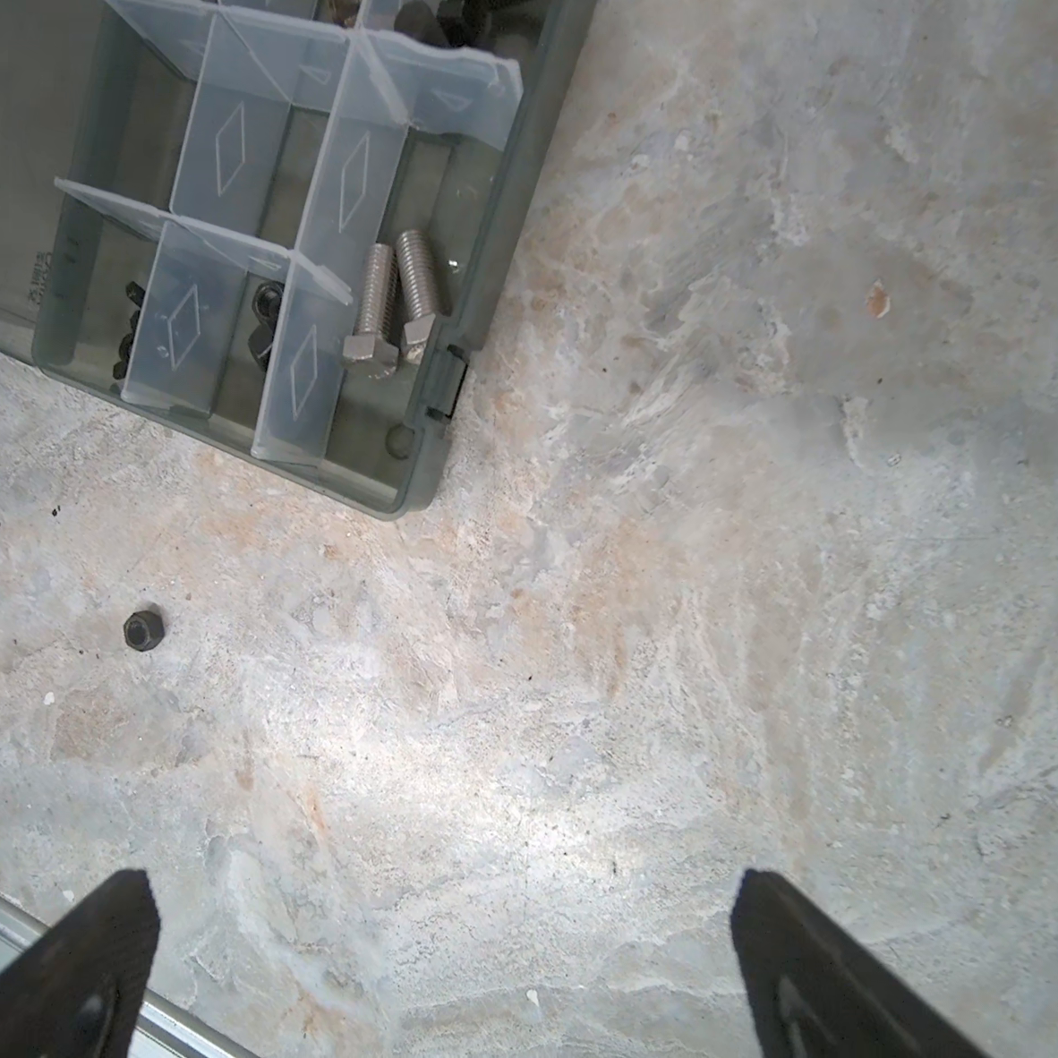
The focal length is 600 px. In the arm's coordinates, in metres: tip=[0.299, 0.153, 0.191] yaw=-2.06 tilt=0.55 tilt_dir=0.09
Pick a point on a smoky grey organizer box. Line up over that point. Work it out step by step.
Smoky grey organizer box: pixel (25, 205)
Going straight down, the gripper lands at: (561, 678)
Offset right in the picture ~ -0.299 m
Offset up in the picture ~ 0.236 m
Picture right, in the arm's axes = (cos(yaw), sin(yaw)) = (cos(-2.06), sin(-2.06)) = (-0.470, -0.883)
Picture up, in the arm's axes = (-sin(yaw), cos(yaw)) = (0.883, -0.470)
Move = offset right * picture right + offset up * picture up = -0.299 * (-0.470, -0.883) + 0.236 * (0.883, -0.470) = (0.349, 0.153) m
Target = tip + move = (0.299, 0.153) + (0.349, 0.153) = (0.648, 0.306) m
Length of the move = sqrt(0.349**2 + 0.153**2) = 0.381 m
Lined up before the move (within 0.02 m)? 0.381 >= 0.02, so no
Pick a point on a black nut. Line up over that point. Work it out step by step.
Black nut: pixel (144, 630)
Going straight down, the gripper lands at: (561, 678)
Offset right in the picture ~ -0.221 m
Offset up in the picture ~ 0.013 m
Picture right, in the arm's axes = (cos(yaw), sin(yaw)) = (cos(-2.06), sin(-2.06)) = (-0.470, -0.883)
Picture up, in the arm's axes = (-sin(yaw), cos(yaw)) = (0.883, -0.470)
Move = offset right * picture right + offset up * picture up = -0.221 * (-0.470, -0.883) + 0.013 * (0.883, -0.470) = (0.115, 0.189) m
Target = tip + move = (0.299, 0.153) + (0.115, 0.189) = (0.414, 0.342) m
Length of the move = sqrt(0.115**2 + 0.189**2) = 0.221 m
Lined up before the move (within 0.02 m)? 0.221 >= 0.02, so no
